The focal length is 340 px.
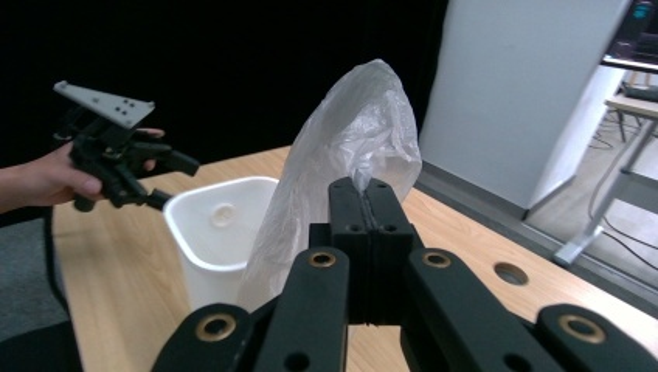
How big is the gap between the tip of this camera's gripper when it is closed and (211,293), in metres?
0.207

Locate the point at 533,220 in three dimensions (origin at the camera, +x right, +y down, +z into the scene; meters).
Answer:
(1.102, 0.191, 1.805)

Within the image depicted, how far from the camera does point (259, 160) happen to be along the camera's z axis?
77.0 centimetres

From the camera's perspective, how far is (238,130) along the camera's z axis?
146.3 centimetres

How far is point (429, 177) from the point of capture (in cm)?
216.2

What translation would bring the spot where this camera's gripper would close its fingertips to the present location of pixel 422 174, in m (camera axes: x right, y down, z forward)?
(0.605, -0.078, 2.078)

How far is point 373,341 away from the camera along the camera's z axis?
0.386 m

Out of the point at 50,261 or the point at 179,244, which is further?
the point at 50,261

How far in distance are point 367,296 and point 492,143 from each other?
1952 millimetres

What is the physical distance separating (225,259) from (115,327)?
14.1 cm

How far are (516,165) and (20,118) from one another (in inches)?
80.37

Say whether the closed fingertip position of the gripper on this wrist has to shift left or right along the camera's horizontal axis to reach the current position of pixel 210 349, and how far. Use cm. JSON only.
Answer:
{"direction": "left", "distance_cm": 2.7}

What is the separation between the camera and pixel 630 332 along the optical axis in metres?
0.435

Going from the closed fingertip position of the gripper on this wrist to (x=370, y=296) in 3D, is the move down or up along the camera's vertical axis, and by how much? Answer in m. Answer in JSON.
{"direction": "down", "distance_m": 0.021}

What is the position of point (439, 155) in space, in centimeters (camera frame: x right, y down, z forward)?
(69.0, -18.3, 208.4)

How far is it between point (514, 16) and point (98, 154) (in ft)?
5.968

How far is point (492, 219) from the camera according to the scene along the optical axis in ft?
6.056

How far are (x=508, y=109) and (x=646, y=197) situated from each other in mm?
701

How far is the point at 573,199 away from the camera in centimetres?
206.9

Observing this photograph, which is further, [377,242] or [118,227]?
[118,227]

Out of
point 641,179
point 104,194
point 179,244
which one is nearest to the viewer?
point 179,244

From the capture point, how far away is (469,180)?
1.975 m

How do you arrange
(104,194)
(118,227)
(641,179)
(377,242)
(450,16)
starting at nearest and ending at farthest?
(377,242), (104,194), (118,227), (641,179), (450,16)

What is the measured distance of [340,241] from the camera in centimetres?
8.0

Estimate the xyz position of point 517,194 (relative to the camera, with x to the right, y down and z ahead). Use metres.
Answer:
(1.007, 0.049, 1.787)

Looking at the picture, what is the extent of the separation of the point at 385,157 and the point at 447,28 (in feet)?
6.472

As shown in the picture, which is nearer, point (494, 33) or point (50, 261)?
point (50, 261)
